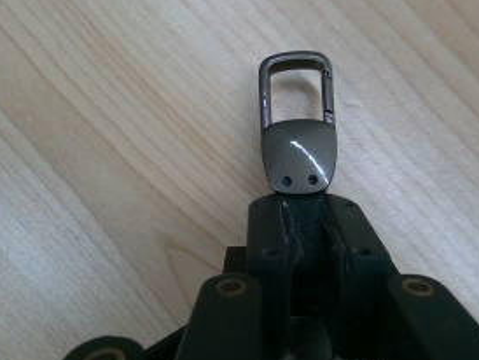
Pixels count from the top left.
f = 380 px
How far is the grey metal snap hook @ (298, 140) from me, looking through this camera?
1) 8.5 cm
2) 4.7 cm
1) 8.5 cm

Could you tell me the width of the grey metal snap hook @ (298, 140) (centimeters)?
1.7 cm

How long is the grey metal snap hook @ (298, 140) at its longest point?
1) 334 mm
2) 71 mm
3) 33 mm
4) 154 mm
3) 33 mm

